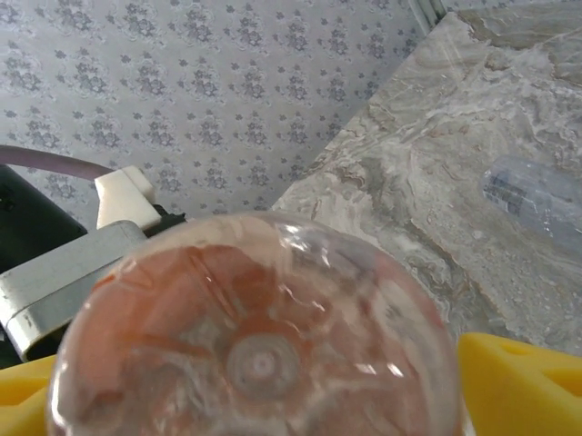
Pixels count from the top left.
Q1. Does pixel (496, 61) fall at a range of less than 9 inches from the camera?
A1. No.

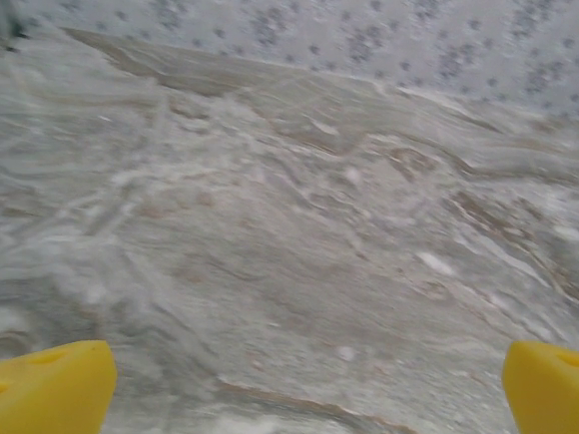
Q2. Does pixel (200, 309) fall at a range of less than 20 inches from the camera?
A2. Yes.

